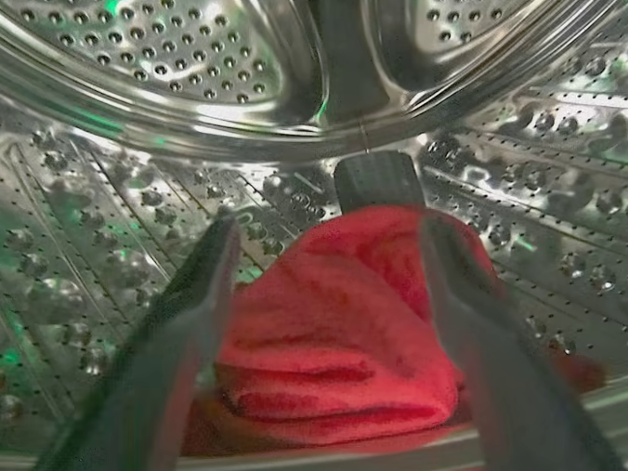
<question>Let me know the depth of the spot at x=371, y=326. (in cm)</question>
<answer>20.1</answer>
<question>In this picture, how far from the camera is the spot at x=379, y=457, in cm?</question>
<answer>17.5</answer>
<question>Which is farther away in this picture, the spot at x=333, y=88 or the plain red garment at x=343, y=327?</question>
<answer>spot at x=333, y=88</answer>
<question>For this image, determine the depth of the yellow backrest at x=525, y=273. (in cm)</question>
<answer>Not in view.</answer>
